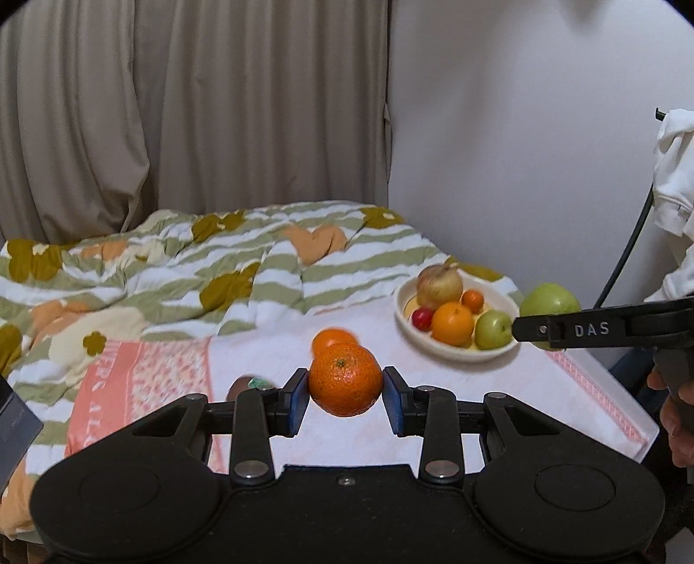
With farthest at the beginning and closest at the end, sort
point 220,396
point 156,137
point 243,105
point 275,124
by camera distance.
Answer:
point 275,124
point 243,105
point 156,137
point 220,396

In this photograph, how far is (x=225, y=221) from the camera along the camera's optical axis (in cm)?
120.0

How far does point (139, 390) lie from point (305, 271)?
0.652 meters

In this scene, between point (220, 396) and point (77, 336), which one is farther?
point (77, 336)

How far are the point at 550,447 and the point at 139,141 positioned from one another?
54.46 inches

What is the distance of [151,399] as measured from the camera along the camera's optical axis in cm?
32.4

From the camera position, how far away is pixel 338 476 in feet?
0.202

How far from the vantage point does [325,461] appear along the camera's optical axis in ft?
0.947

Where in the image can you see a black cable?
[625,256]

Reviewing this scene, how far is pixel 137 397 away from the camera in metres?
0.321

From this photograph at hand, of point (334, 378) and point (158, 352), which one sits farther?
point (158, 352)

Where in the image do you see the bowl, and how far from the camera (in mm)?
(451, 354), 381 mm

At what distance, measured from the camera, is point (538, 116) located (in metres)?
0.696

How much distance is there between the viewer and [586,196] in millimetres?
651

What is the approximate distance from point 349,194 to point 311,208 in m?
0.369

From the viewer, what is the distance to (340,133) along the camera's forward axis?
4.617 ft

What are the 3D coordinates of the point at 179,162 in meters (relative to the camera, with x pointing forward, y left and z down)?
(1.149, 0.714, -0.598)

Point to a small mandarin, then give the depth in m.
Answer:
(345,378), 0.131 m

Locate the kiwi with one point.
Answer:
(243,385)

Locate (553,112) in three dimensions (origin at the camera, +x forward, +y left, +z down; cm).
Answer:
(64.9, -57.2, -52.9)

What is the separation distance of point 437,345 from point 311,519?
35.7cm
